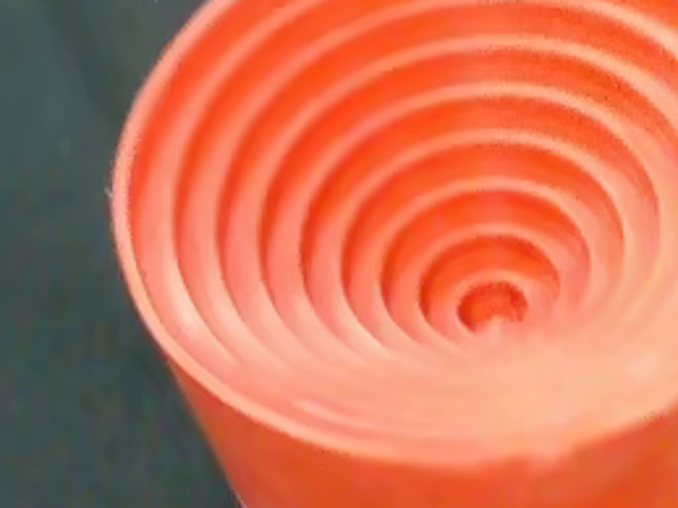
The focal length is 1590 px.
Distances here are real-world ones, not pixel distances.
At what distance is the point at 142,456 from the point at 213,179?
0.166ft

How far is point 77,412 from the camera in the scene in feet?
0.85

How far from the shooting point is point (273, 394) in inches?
7.92

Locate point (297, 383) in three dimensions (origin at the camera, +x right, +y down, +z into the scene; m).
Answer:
(-0.005, 0.016, 0.205)

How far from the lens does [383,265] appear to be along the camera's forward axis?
234 millimetres

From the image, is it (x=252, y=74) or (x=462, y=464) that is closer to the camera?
(x=462, y=464)

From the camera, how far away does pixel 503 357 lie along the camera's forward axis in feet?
0.70

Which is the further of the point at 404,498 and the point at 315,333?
the point at 315,333

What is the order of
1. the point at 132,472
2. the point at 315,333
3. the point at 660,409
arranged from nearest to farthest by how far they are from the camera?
1. the point at 660,409
2. the point at 315,333
3. the point at 132,472

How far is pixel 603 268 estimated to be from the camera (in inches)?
8.82

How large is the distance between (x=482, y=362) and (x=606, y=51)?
5.0cm

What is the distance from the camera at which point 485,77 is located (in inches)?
9.33

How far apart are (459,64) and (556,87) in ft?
0.05

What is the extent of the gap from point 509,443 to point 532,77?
68 mm

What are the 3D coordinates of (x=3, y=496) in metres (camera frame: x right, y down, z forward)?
(-0.053, 0.038, 0.252)

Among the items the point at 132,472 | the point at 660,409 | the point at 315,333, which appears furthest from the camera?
the point at 132,472

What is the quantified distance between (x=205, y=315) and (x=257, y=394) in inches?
0.69

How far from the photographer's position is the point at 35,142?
295 mm

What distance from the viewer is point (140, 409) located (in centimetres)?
25.6

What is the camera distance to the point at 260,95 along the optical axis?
23.3 cm

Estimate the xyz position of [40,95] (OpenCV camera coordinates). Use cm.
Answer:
(-5.7, -3.0, 30.3)

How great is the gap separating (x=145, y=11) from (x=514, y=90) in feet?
0.33

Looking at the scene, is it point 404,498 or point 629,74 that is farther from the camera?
point 629,74
